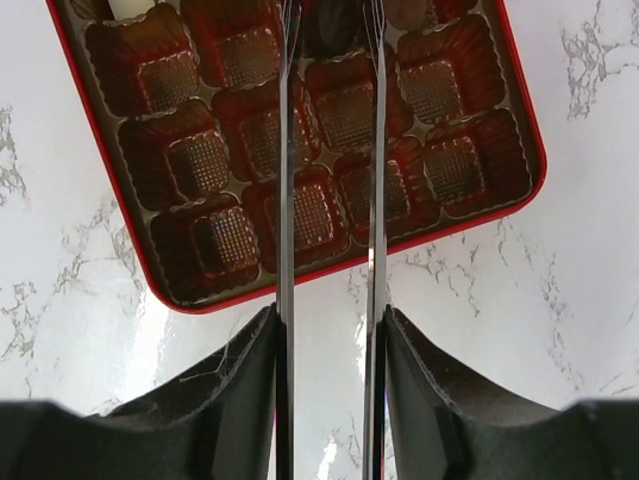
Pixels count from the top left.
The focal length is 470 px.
The range offset of the red gridded box at (225, 241) beyond the dark chocolate at (336, 20) is 4.2 centimeters.
The red gridded box at (225, 241) and the dark chocolate at (336, 20) are 12.3 centimeters apart.
The range from the camera to the point at (68, 262) is 26.1 centimeters.
The image puts the point at (185, 155) at a depth of 25.1 centimeters.
